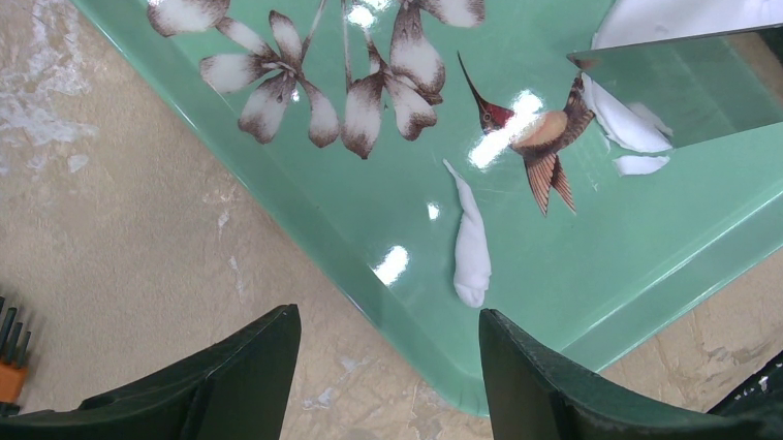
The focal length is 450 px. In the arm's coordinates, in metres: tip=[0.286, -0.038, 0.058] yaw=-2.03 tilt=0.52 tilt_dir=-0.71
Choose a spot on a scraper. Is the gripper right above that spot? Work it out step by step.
Scraper: pixel (716, 85)
Going straight down, the gripper lands at: (377, 266)
Error right in the image ≈ 0.117 m
Error up in the image ≈ 0.076 m
Image right, in the arm's axes = (cos(yaw), sin(yaw)) = (cos(-2.03), sin(-2.03)) = (-0.443, -0.896)
Image up, in the arm's axes = (-sin(yaw), cos(yaw)) = (0.896, -0.443)
Move = error right · image right + error up · image up = 0.117 · (-0.443, -0.896) + 0.076 · (0.896, -0.443) = (0.016, -0.139) m
Goal = tip + move = (0.286, -0.038) + (0.016, -0.139) = (0.302, -0.177) m
Length of the move = √(0.016² + (-0.139)²) = 0.140 m
Lined up (within 0.02 m)? 0.140 ≥ 0.02, so no
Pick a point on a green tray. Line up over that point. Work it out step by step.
Green tray: pixel (603, 271)
Going straight down, the gripper lands at: (377, 266)
Error right in the image ≈ 0.110 m
Error up in the image ≈ -0.009 m
Image right, in the arm's axes = (cos(yaw), sin(yaw)) = (cos(-2.03), sin(-2.03)) = (-0.443, -0.896)
Image up, in the arm's axes = (-sin(yaw), cos(yaw)) = (0.896, -0.443)
Move = error right · image right + error up · image up = 0.110 · (-0.443, -0.896) + (-0.009) · (0.896, -0.443) = (-0.057, -0.095) m
Goal = tip + move = (0.286, -0.038) + (-0.057, -0.095) = (0.229, -0.133) m
Length of the move = √((-0.057)² + (-0.095)²) = 0.111 m
Lined up to begin with (within 0.02 m)? 0.111 ≥ 0.02, so no
